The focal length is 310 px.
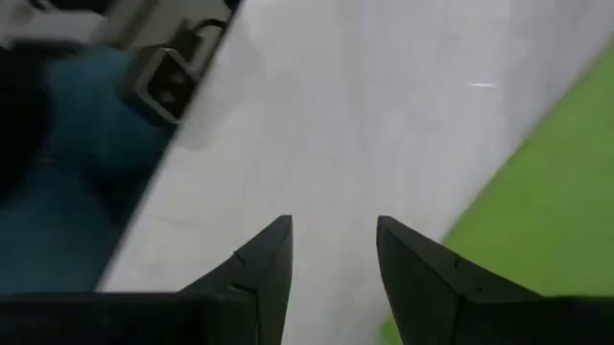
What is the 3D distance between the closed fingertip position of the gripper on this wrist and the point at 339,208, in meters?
0.08

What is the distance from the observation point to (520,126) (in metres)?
0.18

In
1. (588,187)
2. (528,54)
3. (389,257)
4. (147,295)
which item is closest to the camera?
(147,295)

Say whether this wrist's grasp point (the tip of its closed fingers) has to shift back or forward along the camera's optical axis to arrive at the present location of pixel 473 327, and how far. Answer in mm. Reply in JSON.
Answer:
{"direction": "back", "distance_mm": 54}

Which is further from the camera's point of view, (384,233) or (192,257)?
(192,257)

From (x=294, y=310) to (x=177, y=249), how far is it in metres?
0.09

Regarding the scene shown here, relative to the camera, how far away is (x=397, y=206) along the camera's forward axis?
0.580 ft

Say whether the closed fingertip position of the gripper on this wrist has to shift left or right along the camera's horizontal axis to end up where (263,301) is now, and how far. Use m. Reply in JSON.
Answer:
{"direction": "left", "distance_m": 0.020}

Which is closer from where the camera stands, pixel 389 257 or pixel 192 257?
pixel 389 257

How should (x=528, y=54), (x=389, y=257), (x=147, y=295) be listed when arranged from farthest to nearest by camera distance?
(x=528, y=54), (x=389, y=257), (x=147, y=295)

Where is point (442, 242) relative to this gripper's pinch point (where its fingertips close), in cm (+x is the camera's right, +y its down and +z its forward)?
(5.9, 1.8, 5.2)

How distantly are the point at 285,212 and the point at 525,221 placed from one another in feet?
0.42

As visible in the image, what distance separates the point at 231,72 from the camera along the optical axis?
26.0 cm

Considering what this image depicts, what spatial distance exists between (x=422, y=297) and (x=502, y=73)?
178 millimetres

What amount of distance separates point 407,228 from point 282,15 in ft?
0.80

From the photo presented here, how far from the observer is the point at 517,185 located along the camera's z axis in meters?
0.16

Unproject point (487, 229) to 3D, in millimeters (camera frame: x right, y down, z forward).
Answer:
(91, 28, 157)

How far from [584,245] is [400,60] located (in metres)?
0.15

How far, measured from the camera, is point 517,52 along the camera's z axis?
19.6 cm

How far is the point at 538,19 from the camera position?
0.20 m

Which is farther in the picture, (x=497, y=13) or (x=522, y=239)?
(x=497, y=13)

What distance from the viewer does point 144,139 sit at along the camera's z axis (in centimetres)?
25.1

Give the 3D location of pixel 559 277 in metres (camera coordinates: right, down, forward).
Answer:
(0.114, 0.047, 0.139)

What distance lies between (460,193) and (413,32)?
12.7 cm

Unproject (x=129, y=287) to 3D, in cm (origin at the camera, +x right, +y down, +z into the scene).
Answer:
(-11.6, 7.4, 20.0)

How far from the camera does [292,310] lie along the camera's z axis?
16.9 centimetres

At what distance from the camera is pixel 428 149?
7.30 inches
